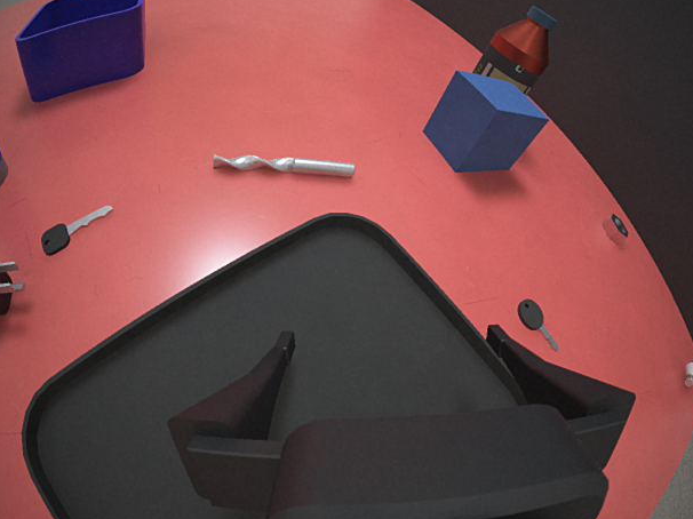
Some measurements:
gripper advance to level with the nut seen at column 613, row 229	198mm
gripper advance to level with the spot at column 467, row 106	142mm
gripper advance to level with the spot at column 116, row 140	84mm
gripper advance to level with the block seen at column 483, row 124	129mm
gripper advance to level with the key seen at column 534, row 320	68mm
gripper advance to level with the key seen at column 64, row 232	17mm
